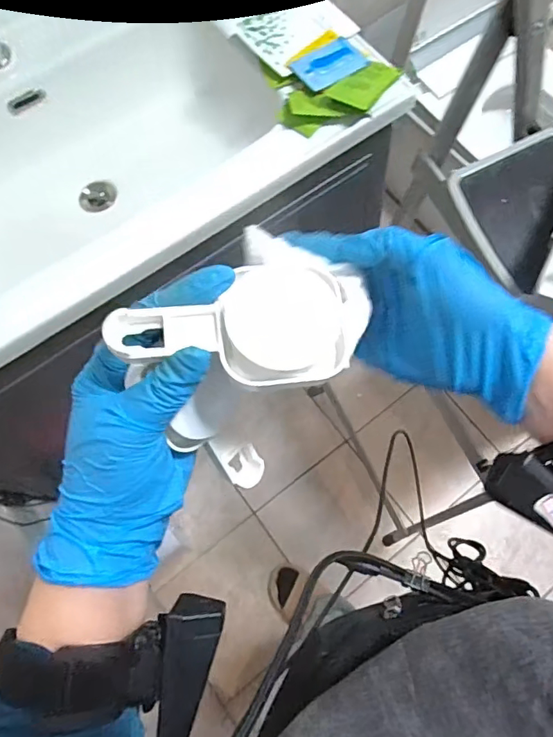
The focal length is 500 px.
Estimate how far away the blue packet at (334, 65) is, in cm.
69.5
